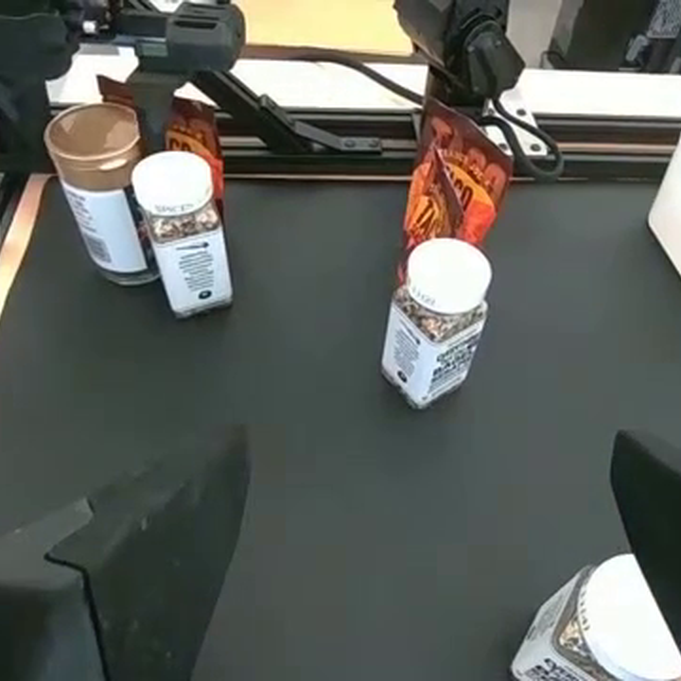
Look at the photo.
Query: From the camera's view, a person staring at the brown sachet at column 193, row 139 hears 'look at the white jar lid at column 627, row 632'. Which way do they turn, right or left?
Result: right
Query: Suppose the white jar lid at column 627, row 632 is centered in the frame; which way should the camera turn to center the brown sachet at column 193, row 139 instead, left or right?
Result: left
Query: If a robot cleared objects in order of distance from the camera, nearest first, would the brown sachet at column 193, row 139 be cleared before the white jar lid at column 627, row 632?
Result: no
